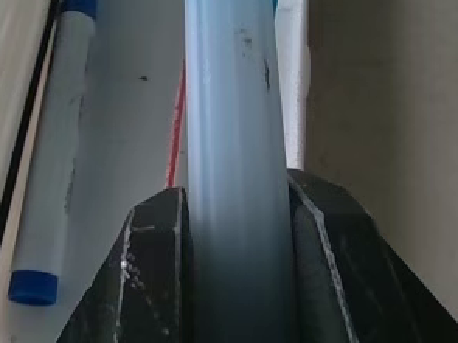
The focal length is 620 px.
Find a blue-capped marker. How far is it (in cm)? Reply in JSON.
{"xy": [39, 255], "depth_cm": 16.6}
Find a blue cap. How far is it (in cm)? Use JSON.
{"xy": [31, 287], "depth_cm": 16.3}
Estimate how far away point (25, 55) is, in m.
0.174
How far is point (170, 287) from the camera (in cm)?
6.6
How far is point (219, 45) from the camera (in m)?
0.096
